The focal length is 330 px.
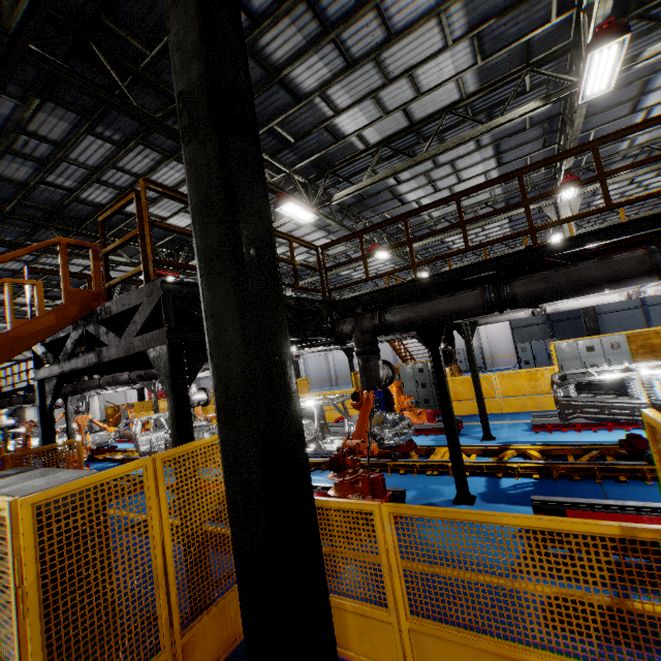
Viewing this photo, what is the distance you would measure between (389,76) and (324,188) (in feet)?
15.5

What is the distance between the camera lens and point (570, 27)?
718 centimetres

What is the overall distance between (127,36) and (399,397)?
35.3 ft

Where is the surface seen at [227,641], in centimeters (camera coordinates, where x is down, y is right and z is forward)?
(336, -111, 357)

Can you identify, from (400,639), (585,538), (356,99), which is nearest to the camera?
(400,639)

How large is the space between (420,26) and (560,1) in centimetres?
283

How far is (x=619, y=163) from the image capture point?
14016mm

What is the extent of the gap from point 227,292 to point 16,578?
2577mm

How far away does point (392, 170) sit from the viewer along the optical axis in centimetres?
972

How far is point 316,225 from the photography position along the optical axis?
49.6ft

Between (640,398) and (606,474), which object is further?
(606,474)

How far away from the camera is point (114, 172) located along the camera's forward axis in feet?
30.9

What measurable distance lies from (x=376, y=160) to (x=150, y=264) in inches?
325

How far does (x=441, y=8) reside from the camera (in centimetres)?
626

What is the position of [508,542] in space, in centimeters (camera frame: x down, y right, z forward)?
(296, 249, 461)

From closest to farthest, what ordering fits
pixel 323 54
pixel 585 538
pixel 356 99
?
pixel 585 538, pixel 323 54, pixel 356 99

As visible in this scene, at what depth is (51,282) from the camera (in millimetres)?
16844

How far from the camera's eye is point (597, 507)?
461 centimetres

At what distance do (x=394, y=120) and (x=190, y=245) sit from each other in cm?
995

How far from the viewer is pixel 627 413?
5652 mm

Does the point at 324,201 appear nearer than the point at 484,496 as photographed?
No

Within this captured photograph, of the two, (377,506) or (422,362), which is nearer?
(377,506)

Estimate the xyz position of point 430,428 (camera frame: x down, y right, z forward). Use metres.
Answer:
(3.17, 3.24, 10.75)
